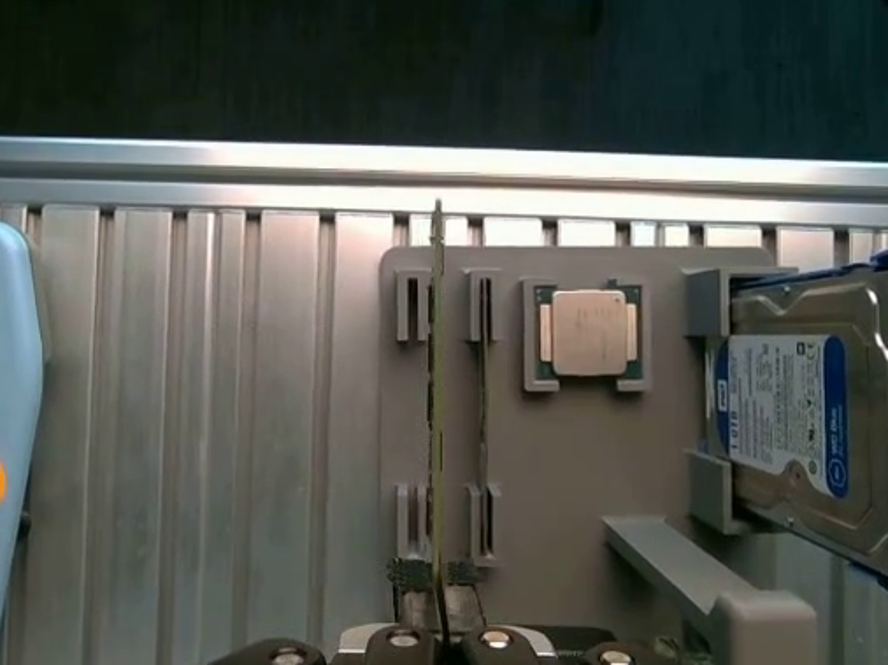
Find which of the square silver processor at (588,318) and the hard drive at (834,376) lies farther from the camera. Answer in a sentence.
As for the square silver processor at (588,318) and the hard drive at (834,376), the farther away is the square silver processor.

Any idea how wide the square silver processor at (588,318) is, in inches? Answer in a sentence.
The real-world width of the square silver processor at (588,318) is close to 1.5 in.

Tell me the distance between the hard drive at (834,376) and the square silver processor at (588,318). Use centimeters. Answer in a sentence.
A straight line from the hard drive at (834,376) to the square silver processor at (588,318) would be 11.9 cm long.

